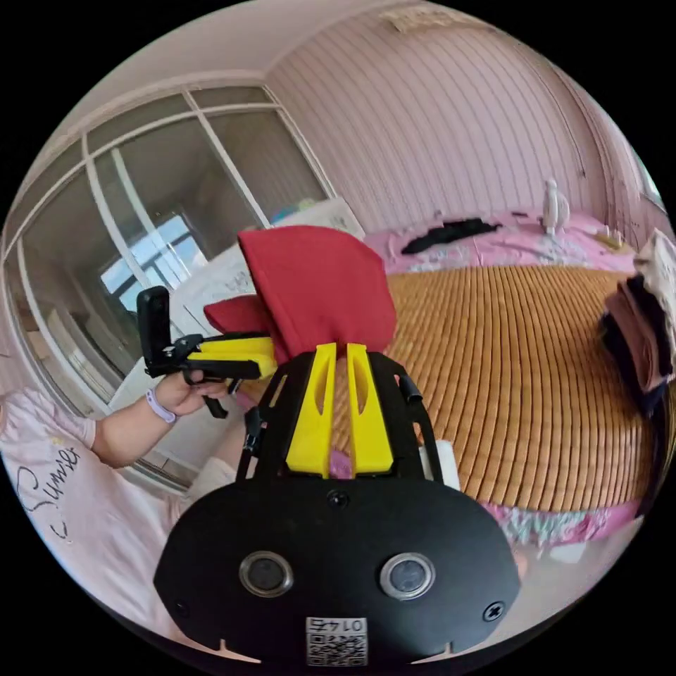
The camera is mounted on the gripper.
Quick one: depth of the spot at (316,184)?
Approx. 160.9 cm
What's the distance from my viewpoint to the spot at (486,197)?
Approx. 102.5 cm
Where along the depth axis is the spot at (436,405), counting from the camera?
Approx. 39.1 cm
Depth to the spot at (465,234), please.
Approx. 91.0 cm
